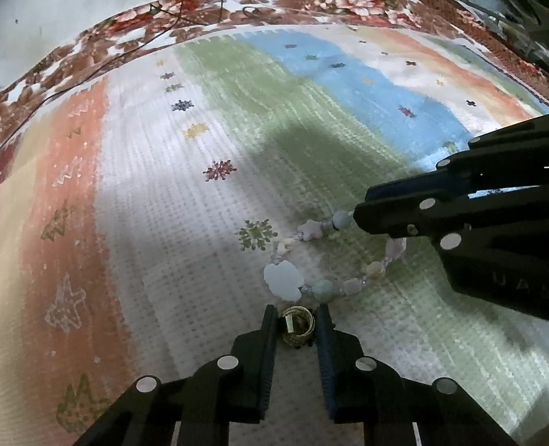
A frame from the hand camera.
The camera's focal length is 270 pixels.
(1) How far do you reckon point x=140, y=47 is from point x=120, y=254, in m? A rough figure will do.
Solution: Point x=140, y=47 and point x=120, y=254 are 0.50 m apart.
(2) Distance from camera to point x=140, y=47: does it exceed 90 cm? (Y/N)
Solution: N
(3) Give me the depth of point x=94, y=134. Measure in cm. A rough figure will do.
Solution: In this image, the depth of point x=94, y=134 is roughly 23 cm.
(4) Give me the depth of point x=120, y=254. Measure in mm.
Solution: The depth of point x=120, y=254 is 141 mm.
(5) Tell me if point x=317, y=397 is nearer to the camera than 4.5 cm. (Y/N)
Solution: N
